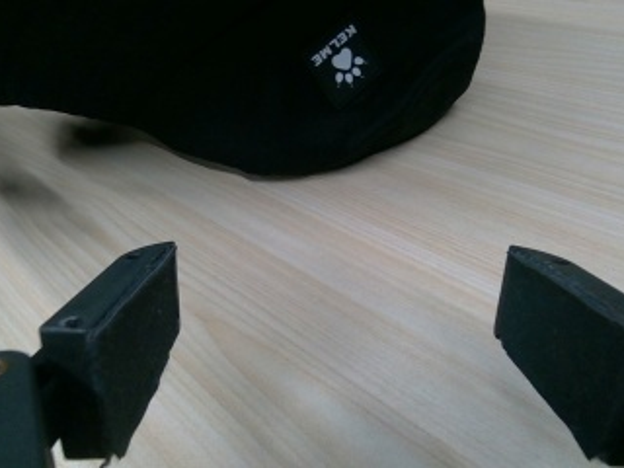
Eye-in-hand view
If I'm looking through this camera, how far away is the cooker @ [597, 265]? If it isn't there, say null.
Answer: null
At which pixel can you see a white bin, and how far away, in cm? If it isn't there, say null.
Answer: null
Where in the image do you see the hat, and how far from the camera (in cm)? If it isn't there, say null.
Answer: [205, 67], 18.9 centimeters
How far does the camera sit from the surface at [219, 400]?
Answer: 13.5 centimeters.
